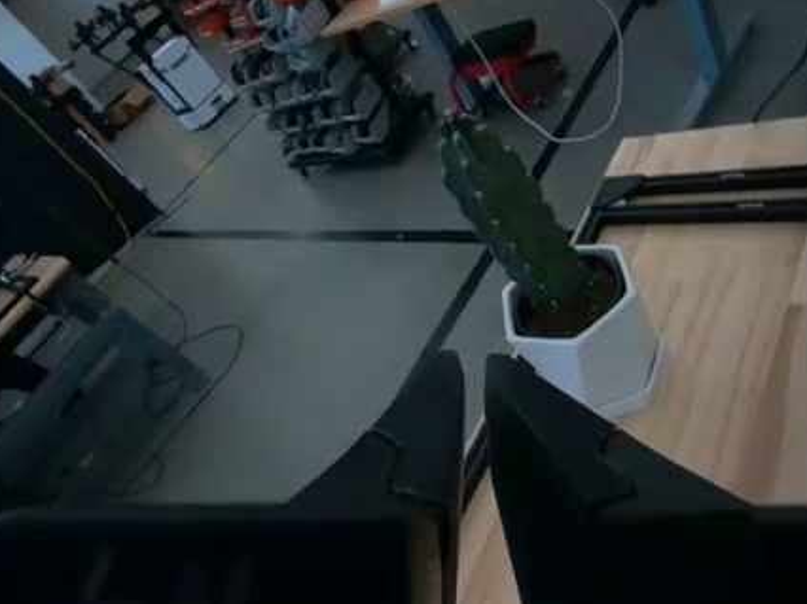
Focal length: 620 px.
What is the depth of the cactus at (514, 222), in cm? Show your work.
True size ≈ 5.9 cm
Endpoints: (485, 242), (544, 203)
Apparent size = sqrt((544 - 485)^2 + (242 - 203)^2) = 71 px
Depth = focal length * true size / apparent size = 620 * 5.9 / 71 = 51.5 cm
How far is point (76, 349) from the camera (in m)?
2.558
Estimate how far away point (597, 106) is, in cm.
276.7
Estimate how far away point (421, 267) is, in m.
2.634
